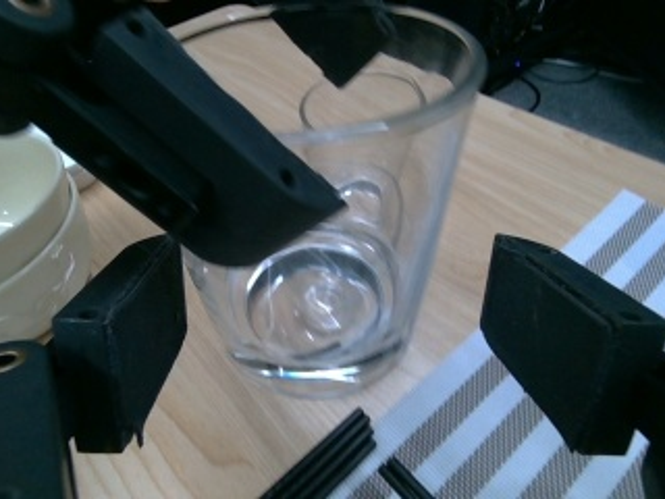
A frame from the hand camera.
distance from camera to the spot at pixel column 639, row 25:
141.8 centimetres
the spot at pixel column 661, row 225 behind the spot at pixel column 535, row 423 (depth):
7.9 centimetres
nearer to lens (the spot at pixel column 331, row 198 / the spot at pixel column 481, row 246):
the spot at pixel column 331, row 198
